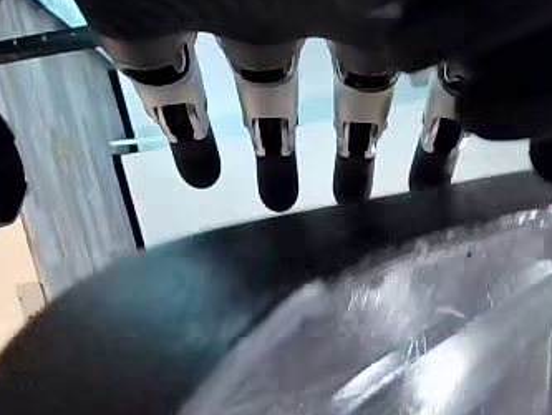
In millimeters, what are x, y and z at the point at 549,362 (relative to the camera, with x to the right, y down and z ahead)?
(150, 85, 246)

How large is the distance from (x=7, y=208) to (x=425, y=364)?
40.5cm

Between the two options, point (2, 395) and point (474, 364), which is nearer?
point (2, 395)

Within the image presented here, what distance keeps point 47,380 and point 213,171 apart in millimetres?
98

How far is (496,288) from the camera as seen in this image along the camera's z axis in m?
0.20

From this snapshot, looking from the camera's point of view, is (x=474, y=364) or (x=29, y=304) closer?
(x=474, y=364)

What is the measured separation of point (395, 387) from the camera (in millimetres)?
166

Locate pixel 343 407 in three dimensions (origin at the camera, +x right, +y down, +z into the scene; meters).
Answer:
(0.021, 0.065, 0.153)

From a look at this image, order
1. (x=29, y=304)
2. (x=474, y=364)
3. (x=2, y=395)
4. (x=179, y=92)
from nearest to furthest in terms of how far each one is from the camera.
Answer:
(x=2, y=395)
(x=179, y=92)
(x=474, y=364)
(x=29, y=304)

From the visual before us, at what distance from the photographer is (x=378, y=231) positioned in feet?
0.34

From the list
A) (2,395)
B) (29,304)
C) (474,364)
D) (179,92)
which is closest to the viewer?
(2,395)

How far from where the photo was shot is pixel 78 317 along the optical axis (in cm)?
8.8

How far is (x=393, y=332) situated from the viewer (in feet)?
0.52

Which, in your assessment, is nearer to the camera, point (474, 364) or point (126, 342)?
point (126, 342)

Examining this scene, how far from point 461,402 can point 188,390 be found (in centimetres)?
16.6

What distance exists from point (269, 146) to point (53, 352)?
0.286 ft

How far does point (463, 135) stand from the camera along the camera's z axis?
0.14 m

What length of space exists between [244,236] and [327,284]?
0.02 meters

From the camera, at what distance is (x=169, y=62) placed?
110mm

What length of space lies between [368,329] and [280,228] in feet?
0.22

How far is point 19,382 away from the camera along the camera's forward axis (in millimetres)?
81

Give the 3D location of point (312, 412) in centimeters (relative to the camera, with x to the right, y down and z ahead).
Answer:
(1.0, 6.2, 14.3)

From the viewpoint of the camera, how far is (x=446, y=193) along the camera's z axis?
0.457ft
